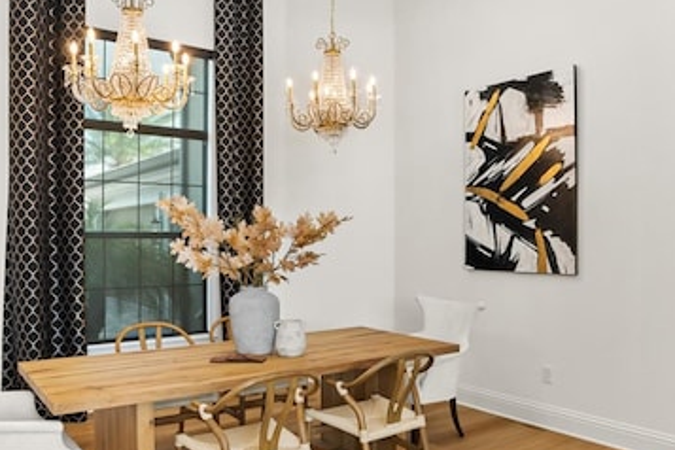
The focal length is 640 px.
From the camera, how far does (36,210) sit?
424 centimetres

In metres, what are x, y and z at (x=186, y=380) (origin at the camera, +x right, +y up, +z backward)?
(-0.68, -0.70, -2.81)

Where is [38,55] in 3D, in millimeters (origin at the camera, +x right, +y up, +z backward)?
(-2010, 1134, -4273)

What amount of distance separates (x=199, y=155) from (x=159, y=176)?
15.6 inches

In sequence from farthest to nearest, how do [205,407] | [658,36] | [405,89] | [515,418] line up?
1. [405,89]
2. [515,418]
3. [658,36]
4. [205,407]

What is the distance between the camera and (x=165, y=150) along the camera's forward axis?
205 inches

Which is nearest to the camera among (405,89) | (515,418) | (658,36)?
(658,36)

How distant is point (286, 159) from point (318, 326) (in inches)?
58.0

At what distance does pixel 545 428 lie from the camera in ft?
14.3

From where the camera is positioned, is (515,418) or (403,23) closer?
(515,418)

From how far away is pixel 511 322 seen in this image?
465 centimetres

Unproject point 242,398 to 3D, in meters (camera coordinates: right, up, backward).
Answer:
(-0.52, -0.95, -3.46)

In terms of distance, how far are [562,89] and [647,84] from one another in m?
0.55

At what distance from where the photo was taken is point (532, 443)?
4.06 metres

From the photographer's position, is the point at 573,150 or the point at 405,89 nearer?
the point at 573,150

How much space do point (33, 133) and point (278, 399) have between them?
241cm

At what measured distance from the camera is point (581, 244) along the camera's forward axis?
423cm

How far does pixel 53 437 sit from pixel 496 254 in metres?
3.25

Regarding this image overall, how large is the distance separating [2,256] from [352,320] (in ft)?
9.26

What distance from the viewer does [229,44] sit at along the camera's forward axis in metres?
5.24

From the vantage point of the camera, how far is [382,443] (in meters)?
3.65

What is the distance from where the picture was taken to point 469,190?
4915 millimetres
